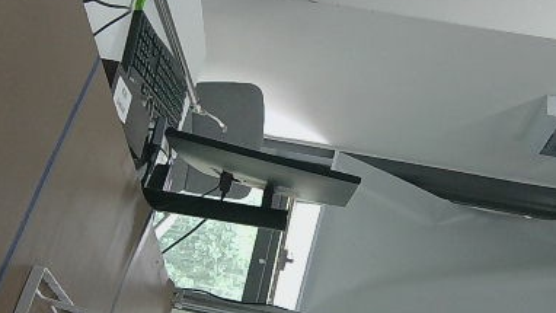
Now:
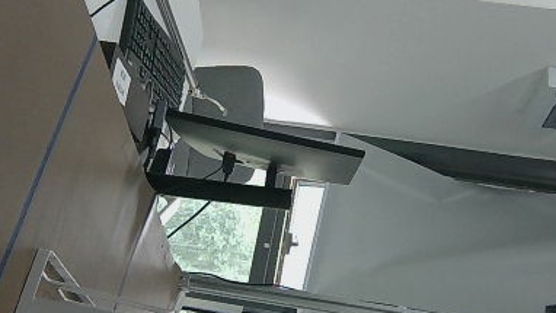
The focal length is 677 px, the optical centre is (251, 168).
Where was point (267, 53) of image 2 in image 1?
[268, 70]
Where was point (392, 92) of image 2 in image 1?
[392, 114]
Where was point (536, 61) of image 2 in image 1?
[535, 90]
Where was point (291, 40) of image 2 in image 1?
[294, 58]
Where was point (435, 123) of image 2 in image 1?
[434, 146]
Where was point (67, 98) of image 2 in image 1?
[68, 117]
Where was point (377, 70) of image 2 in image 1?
[378, 92]
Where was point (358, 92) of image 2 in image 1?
[359, 113]
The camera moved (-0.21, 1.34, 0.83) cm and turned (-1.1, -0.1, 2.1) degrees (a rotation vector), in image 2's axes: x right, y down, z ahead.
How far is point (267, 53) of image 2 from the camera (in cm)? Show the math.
Match in image 1: (268, 70)
Lens distortion: small
Corrected for the turn = (268, 70) rotated by (1.1, 0.1, -2.1) degrees = (265, 56)
Shift in y = 56 − 53 = 3 px, too small to triangulate
Estimated depth ≈ 275.3 cm
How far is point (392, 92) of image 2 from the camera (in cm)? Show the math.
Match in image 1: (392, 114)
Lens distortion: small
Corrected for the turn = (392, 114) rotated by (1.1, 0.1, -2.1) degrees = (391, 96)
Shift in y = 96 − 92 = 4 px, too small to triangulate
Estimated depth ≈ 281.9 cm
